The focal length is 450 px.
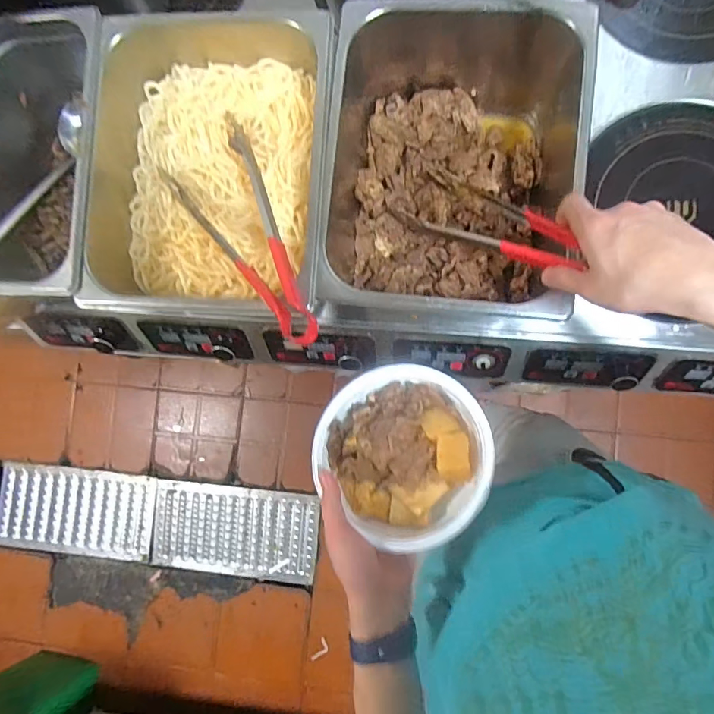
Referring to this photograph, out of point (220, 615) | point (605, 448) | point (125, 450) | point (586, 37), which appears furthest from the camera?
point (125, 450)

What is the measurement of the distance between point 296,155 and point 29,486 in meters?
1.82

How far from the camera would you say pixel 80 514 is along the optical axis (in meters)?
1.70

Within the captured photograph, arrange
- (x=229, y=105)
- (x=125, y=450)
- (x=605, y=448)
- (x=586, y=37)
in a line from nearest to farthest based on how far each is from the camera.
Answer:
(x=586, y=37), (x=229, y=105), (x=605, y=448), (x=125, y=450)

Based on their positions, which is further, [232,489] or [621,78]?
[232,489]

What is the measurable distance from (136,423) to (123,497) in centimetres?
29.4

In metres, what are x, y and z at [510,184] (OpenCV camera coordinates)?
(0.195, -0.215, 0.568)

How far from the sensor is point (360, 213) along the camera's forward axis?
0.58 m

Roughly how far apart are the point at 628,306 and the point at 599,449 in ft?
4.06

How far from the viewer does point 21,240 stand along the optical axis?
0.60 meters

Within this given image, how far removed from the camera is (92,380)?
168.1cm

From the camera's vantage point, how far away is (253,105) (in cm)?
54.8

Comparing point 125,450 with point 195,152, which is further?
point 125,450

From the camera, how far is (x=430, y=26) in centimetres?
57.6

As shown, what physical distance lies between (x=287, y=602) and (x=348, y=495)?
1.28 metres

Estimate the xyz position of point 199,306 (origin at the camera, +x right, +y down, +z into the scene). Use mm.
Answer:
(-187, -58, 554)

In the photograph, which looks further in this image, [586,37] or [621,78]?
[621,78]

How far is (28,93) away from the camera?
2.023 ft

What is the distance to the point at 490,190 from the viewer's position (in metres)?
0.57

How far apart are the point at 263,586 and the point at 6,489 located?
1096 mm

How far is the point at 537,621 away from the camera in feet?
0.99

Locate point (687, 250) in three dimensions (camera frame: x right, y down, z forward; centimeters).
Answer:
(22.5, -7.2, 29.5)

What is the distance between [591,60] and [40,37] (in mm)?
652
